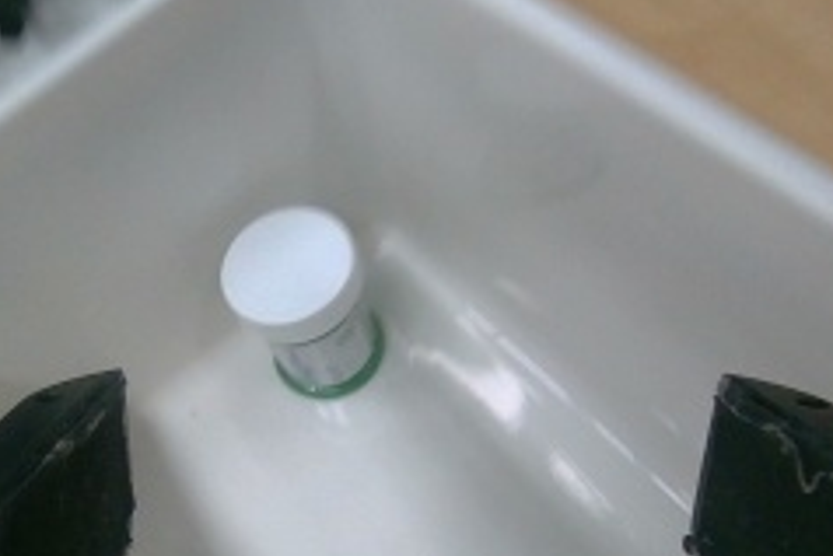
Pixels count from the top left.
1. Is the small jar more than 5 centimetres wide, edge to edge?
nope
2. How far off is the small jar from whoever took this picture? [centimeters]
I'd estimate 22.1 centimetres.
